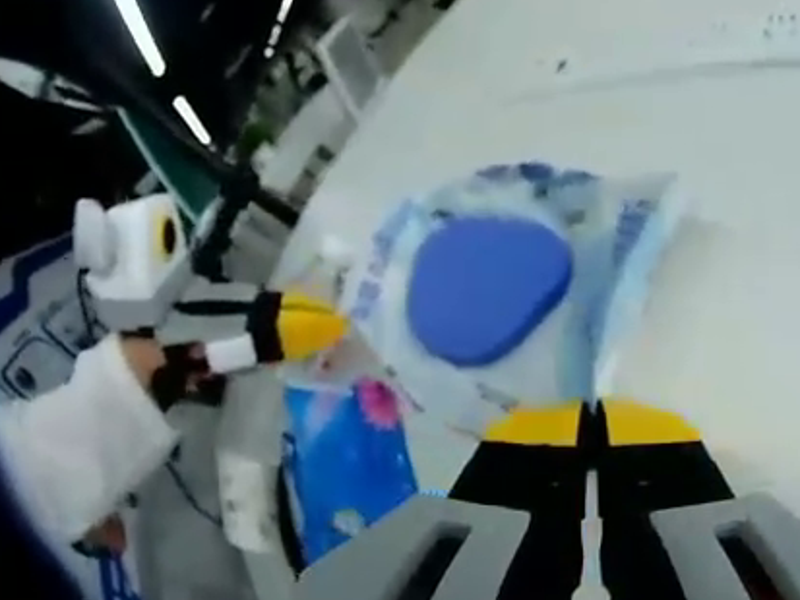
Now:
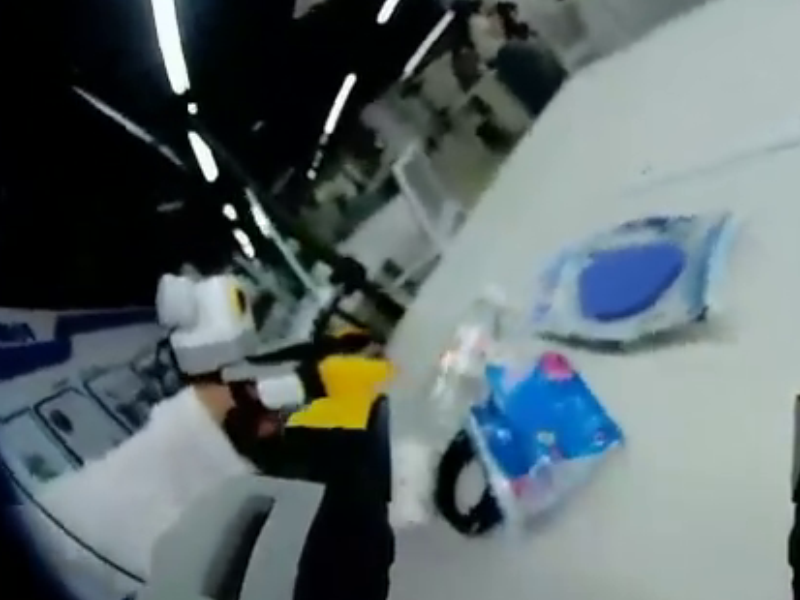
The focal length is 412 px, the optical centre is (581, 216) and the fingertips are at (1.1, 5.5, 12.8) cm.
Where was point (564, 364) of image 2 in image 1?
[386, 401]
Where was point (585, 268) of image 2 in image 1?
[429, 235]
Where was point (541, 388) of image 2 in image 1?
[350, 443]
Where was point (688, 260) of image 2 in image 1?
[577, 273]
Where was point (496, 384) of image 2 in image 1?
[301, 420]
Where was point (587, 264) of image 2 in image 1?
[434, 229]
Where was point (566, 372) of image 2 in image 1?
[387, 416]
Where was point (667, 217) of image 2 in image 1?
[551, 169]
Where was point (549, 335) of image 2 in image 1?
[368, 350]
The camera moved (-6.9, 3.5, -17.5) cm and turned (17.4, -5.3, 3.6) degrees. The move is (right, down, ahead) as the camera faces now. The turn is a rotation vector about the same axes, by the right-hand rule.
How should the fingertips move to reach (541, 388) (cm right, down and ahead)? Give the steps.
Match in image 1: (350, 443)
Lens distortion: too large to triangulate
Depth ~ 31.9 cm
Right of the camera ~ -3.4 cm
Down from the camera ~ 14.3 cm
Offset = (right, down, depth) - fingertips = (-3.4, 14.3, 31.9) - (1.1, 5.5, 12.8) = (-4.5, 8.8, 19.1) cm
Between the fingers? no
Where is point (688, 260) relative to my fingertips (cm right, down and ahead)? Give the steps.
Match in image 1: (577, 273)
Lens distortion: small
Corrected for the turn = (577, 273) rotated by (-17.4, 5.3, -3.6) degrees = (625, 410)
Shift in y = 410 - 260 = 150 px
Pixels from centre = 410 - 216 = 194 px
Depth = (focal length * move down - pixels from centre * move ahead) / shift = (412 * 3.5 - 194 * (-17.5)) / 150 = (1442 - (-3395)) / 150 = 4837 / 150 = 32.2 cm
Right of the camera ~ 8.6 cm
Down from the camera ~ 3.6 cm
Offset = (right, down, depth) - fingertips = (8.6, 3.6, 32.2) - (1.1, 5.5, 12.8) = (7.5, -1.9, 19.4) cm
Between the fingers? no
